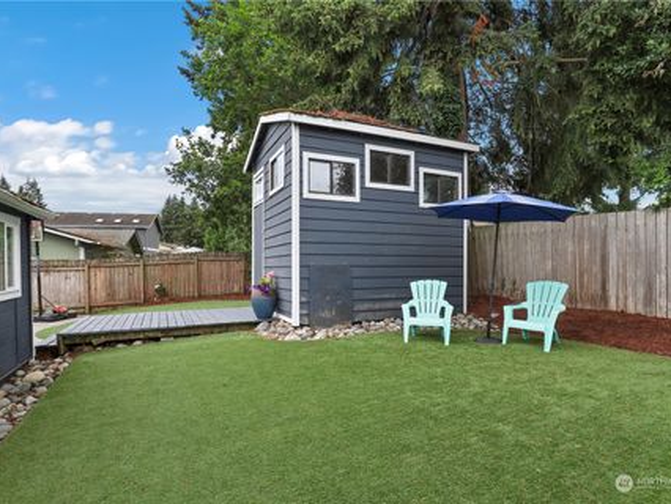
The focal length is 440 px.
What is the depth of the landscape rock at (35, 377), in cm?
515.2
